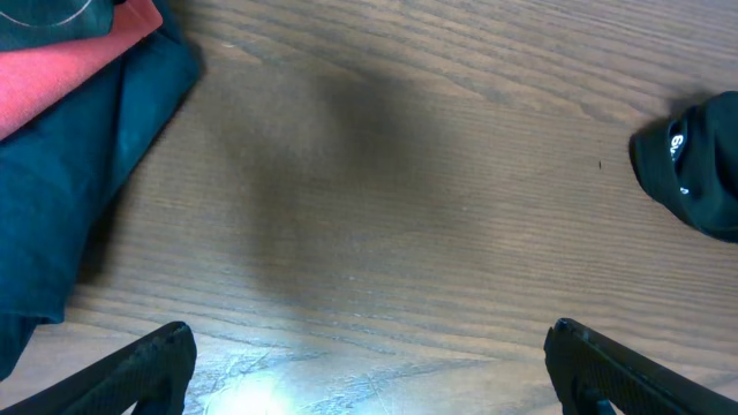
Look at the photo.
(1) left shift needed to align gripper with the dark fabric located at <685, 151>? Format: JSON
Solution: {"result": false}
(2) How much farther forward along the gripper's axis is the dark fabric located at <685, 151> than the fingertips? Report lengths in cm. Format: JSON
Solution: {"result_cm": 19.9}
